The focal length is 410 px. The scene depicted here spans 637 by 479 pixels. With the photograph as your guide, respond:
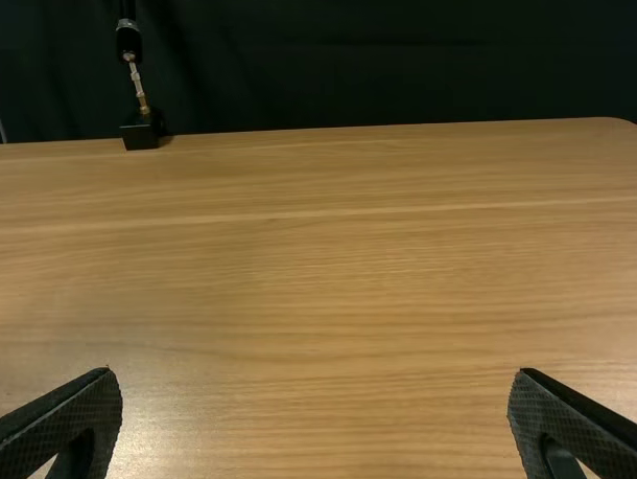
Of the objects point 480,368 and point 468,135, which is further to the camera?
point 468,135

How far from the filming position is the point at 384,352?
0.906ft

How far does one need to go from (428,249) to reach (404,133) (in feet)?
0.875

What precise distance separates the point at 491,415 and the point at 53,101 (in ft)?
2.635

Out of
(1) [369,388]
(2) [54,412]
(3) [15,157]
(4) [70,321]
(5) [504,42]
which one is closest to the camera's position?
(2) [54,412]

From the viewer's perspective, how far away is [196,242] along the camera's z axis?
1.265 feet

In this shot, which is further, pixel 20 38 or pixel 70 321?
pixel 20 38

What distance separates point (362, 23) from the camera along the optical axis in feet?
2.022

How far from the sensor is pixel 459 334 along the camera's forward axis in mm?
287

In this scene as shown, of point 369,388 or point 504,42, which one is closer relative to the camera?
point 369,388

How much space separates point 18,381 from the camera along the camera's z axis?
0.265m

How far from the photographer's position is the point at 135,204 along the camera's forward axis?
44.4 centimetres

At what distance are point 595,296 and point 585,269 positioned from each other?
3.2 cm

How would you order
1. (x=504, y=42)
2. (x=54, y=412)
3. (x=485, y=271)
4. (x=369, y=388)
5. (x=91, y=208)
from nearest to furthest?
1. (x=54, y=412)
2. (x=369, y=388)
3. (x=485, y=271)
4. (x=91, y=208)
5. (x=504, y=42)

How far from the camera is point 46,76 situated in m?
0.672

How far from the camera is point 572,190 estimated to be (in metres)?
0.439

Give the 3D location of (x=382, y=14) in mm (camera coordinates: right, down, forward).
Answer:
(96, -338, 608)

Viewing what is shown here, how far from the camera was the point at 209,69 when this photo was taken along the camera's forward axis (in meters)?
0.662

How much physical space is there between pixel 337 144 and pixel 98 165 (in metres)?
0.318

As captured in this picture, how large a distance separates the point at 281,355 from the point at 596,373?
204 millimetres

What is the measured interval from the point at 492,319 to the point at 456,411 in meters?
0.084

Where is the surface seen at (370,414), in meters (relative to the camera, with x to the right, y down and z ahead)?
(0.031, 0.104, 0.240)

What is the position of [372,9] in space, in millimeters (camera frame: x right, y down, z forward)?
(80, -344, 606)
